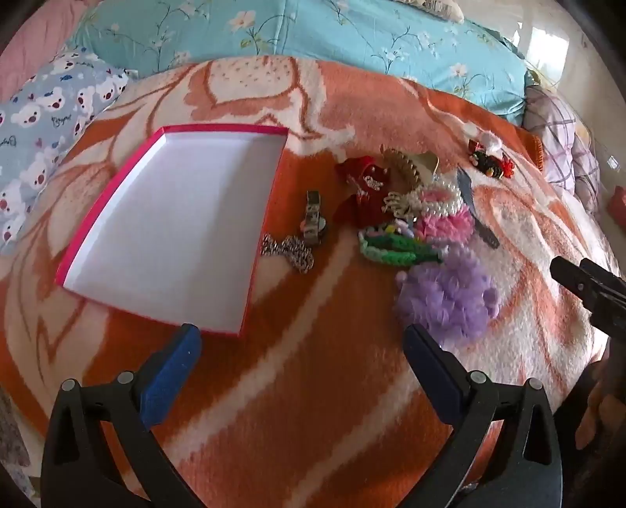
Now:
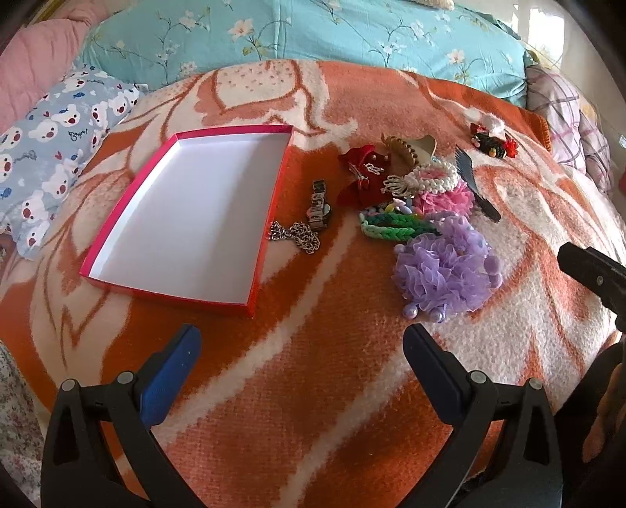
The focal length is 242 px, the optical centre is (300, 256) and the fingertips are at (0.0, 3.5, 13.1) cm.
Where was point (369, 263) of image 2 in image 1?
[367, 288]
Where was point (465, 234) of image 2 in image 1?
[471, 267]
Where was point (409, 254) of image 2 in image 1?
[412, 284]
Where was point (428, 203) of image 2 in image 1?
[430, 227]
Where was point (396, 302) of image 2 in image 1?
[396, 334]
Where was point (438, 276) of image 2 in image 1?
[442, 312]
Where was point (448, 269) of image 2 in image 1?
[451, 302]
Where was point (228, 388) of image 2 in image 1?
[220, 421]
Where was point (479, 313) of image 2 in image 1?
[475, 344]
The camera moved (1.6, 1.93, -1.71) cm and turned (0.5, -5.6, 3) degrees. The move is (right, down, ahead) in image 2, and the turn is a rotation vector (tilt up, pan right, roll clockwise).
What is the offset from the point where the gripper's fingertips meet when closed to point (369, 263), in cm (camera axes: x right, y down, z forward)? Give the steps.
In image 1: (367, 288)
Lens distortion: small
Corrected for the turn = (367, 288) rotated by (-0.5, 5.6, -3) degrees = (395, 287)
Shift in x = 395 - 369 = 26 px
Pixels from centre = 395 - 300 = 95 px
Depth = (focal length × move right - pixels from centre × move ahead) / shift = (242 × 1.6 - 95 × (-1.71)) / 26 = (387.2 - (-162.45)) / 26 = 549.65 / 26 = 21.1 cm
Right of the camera ≈ 6.2 cm
Down from the camera ≈ 0.6 cm
From the fingertips = (right, down, depth) - fingertips = (6.2, 0.6, 21.1) - (0.0, 3.5, 13.1) = (6.2, -2.9, 8.0) cm
Would closing now pinch that exact spot? no
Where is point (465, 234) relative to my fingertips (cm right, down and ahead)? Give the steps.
In image 1: (471, 267)
Lens distortion: too large to triangulate
Estimated depth ≈ 14.7 cm
Right of the camera ≈ 12.1 cm
Down from the camera ≈ -1.6 cm
From the fingertips = (right, down, depth) - fingertips = (12.1, -1.6, 14.7) - (0.0, 3.5, 13.1) = (12.1, -5.1, 1.6) cm
Would closing now pinch that exact spot? no
